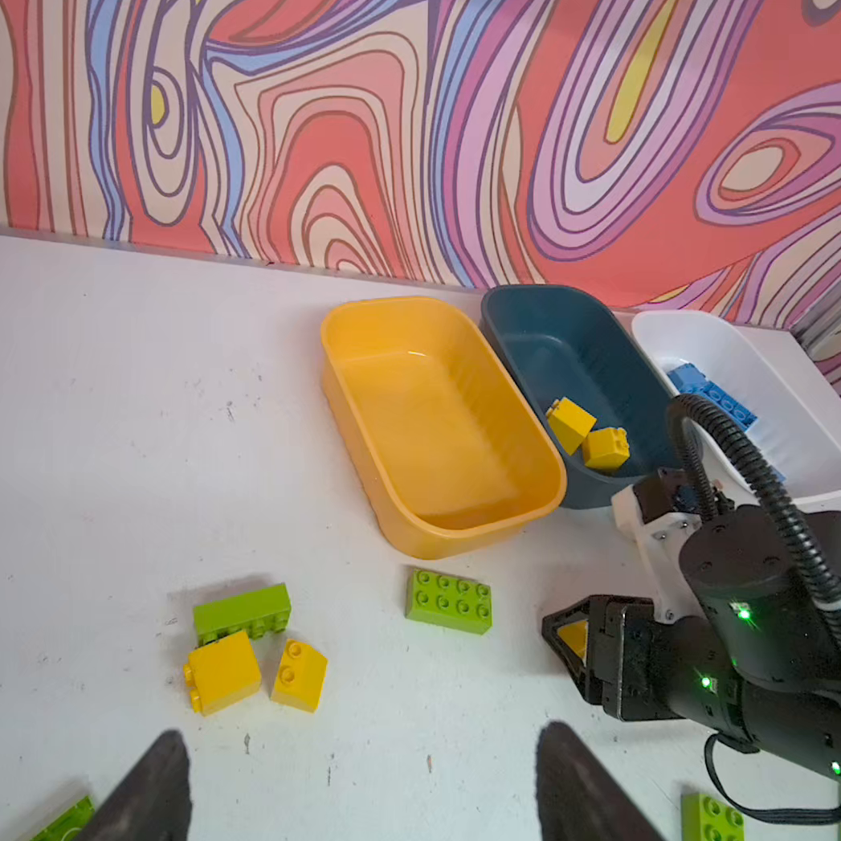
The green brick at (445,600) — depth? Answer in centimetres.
About 41.2 centimetres.
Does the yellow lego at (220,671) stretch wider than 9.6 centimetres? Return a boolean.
False
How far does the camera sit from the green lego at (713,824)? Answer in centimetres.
About 36.3 centimetres.
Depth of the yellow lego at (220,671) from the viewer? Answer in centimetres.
About 34.1 centimetres.
